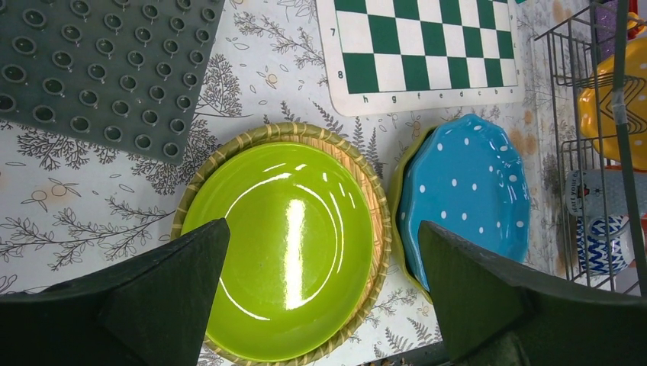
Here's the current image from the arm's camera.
- If we cropped this photo down to only its left half, would the grey studded baseplate at column 104, row 59 still be in it?
- Yes.
- Would turning the camera to the right make the dotted plate at column 465, row 188 drift toward the edge of the frame?
- No.
- Dragging the dotted plate at column 465, row 188 to the right in the image: toward the centre or away from the centre?
- Away from the centre.
